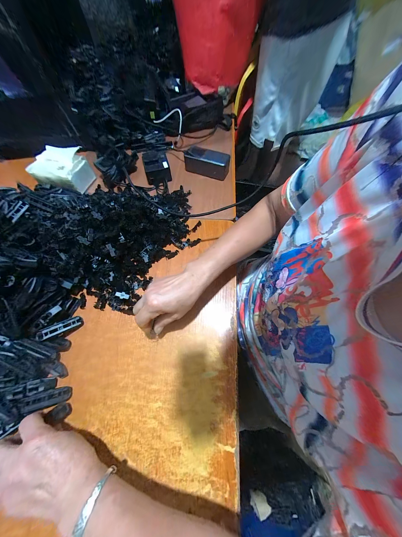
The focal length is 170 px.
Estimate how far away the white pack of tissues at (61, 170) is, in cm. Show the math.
Endpoints: (30, 164), (95, 180)
Physical size ≈ 19.4 cm
Apparent size = √((95 - 30)² + (180 - 164)²) = 67 px
Distance = focal length · physical size / apparent size = 170 · 19.4 / 67 = 49.2 cm
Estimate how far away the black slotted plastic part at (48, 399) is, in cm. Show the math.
Endpoints: (20, 409), (72, 390)
Physical size ≈ 9.6 cm
Apparent size = √((72 - 20)² + (409 - 390)²) = 55 px
Distance = focal length · physical size / apparent size = 170 · 9.6 / 55 = 29.7 cm
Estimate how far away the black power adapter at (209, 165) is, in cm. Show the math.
Endpoints: (183, 156), (229, 168)
Physical size ≈ 13.7 cm
Apparent size = √((229 - 183)² + (168 - 156)²) = 48 px
Distance = focal length · physical size / apparent size = 170 · 13.7 / 48 = 48.5 cm
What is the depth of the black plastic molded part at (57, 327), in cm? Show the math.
Endpoints: (35, 338), (83, 321)
Physical size ≈ 10.1 cm
Apparent size = √((83 - 35)² + (338 - 321)²) = 51 px
Distance = focal length · physical size / apparent size = 170 · 10.1 / 51 = 33.7 cm
